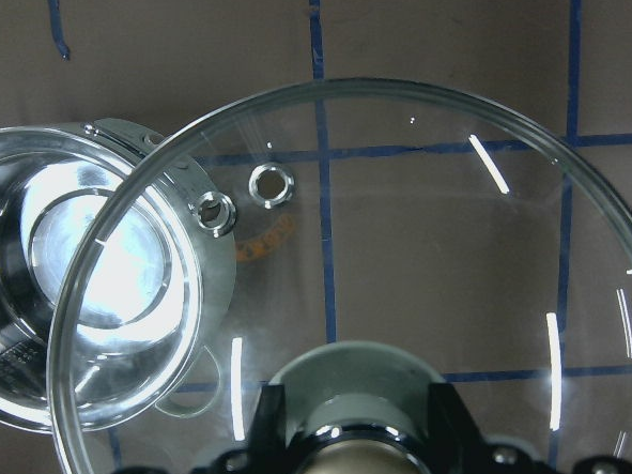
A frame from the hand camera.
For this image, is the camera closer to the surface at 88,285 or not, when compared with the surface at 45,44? Yes.
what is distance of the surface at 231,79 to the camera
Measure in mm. 468
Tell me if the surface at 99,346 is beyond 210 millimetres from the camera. Yes.
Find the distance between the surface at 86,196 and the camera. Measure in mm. 443
